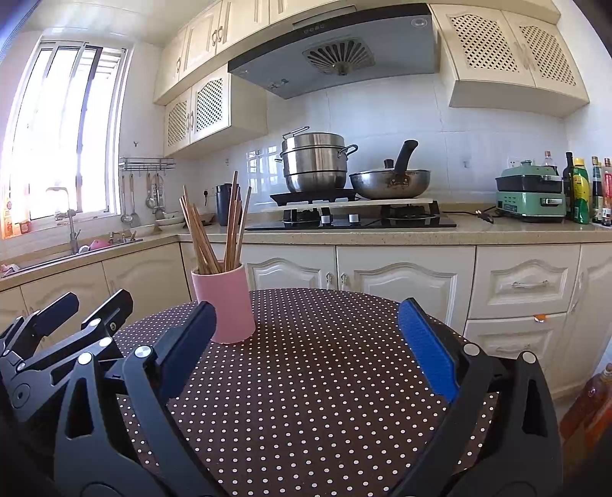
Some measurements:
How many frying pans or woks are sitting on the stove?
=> There is one.
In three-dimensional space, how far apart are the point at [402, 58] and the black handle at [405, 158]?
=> I'd say 67.5cm.
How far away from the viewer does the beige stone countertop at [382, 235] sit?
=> It's about 61.7cm away.
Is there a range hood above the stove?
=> Yes, a grey range hood hangs above the stove.
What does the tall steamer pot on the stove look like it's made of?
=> It looks like it's made of shiny stainless steel.
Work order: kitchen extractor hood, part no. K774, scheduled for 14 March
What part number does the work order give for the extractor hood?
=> The part number given is K774.
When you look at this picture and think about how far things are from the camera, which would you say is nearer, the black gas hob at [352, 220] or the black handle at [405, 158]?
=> the black handle
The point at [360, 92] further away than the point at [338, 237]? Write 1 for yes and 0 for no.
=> 1
